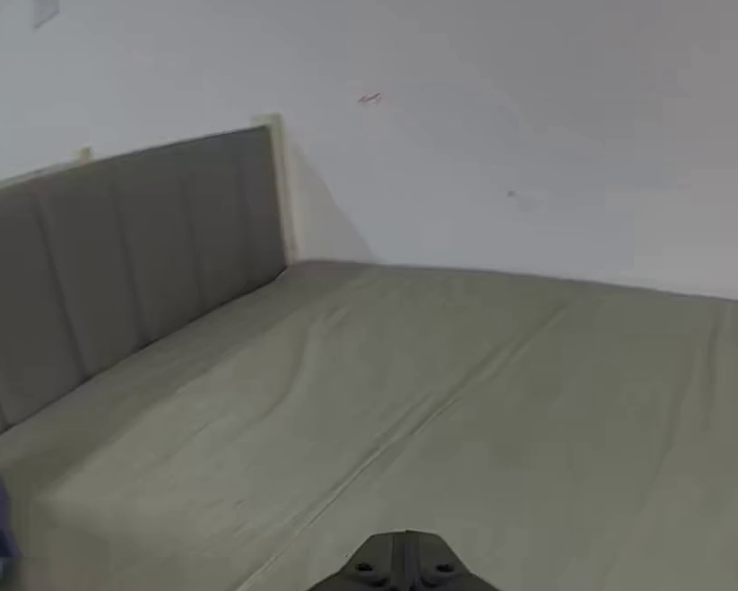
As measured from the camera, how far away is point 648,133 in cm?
85.3

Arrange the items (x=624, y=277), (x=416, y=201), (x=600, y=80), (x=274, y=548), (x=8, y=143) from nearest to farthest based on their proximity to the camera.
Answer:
(x=274, y=548), (x=600, y=80), (x=624, y=277), (x=416, y=201), (x=8, y=143)

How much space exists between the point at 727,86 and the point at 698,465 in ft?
2.353

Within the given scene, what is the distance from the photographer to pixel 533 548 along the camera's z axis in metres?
0.404

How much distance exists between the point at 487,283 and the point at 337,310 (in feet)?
1.029

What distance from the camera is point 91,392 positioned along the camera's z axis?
767mm

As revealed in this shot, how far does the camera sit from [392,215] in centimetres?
118.9

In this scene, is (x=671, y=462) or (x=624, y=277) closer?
(x=671, y=462)

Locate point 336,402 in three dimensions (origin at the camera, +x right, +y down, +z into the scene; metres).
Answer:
(-0.044, 0.142, 0.671)

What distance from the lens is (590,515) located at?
0.428 metres

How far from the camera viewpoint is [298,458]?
0.565 meters

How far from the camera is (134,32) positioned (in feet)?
4.470

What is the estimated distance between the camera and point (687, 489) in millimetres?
431

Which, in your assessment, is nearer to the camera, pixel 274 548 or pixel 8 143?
pixel 274 548

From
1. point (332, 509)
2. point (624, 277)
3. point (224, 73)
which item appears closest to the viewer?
point (332, 509)

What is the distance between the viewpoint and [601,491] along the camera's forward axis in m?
0.456

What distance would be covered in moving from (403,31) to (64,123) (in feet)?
4.624

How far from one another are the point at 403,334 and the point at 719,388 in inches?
19.90

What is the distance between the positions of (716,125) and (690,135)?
5.9cm

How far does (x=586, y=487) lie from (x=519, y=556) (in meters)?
0.118

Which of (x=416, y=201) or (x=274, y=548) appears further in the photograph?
(x=416, y=201)

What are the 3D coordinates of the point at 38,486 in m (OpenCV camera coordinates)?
(-0.436, 0.239, 0.545)

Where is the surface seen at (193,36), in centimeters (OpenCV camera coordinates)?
(-49.7, -72.7, 126.7)
